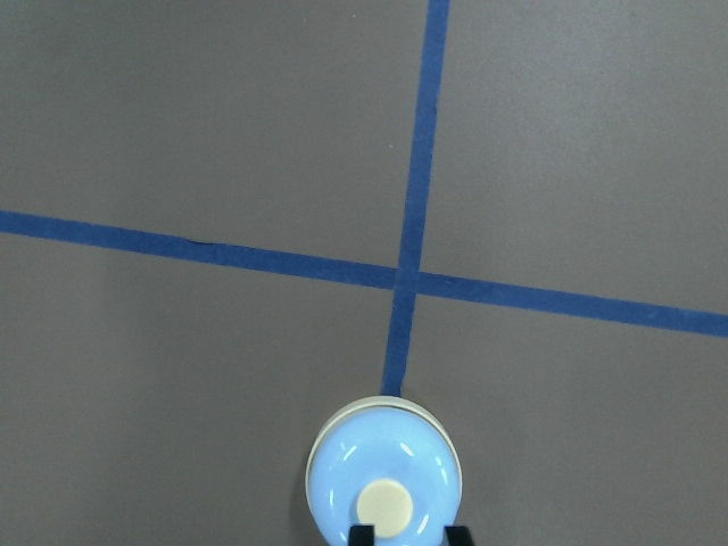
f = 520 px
the cream button located at (385, 505) camera distance = 18.5 centimetres.
breadth of the cream button located at (385, 505) = 2.0 centimetres.
